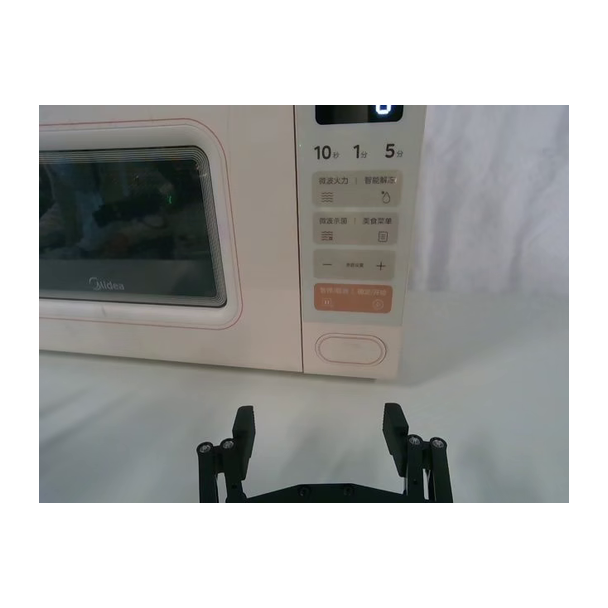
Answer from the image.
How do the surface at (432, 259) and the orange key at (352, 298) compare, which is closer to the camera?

The orange key at (352, 298)

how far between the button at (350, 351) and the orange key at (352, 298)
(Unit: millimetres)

47 mm

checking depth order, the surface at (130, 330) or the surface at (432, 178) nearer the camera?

The surface at (130, 330)

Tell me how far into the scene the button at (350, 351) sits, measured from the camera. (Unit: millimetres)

269 mm

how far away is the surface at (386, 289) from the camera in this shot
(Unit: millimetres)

241 mm

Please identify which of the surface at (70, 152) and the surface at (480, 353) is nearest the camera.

The surface at (70, 152)

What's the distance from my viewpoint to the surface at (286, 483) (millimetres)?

208 mm

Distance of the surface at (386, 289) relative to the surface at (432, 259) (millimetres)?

337 mm

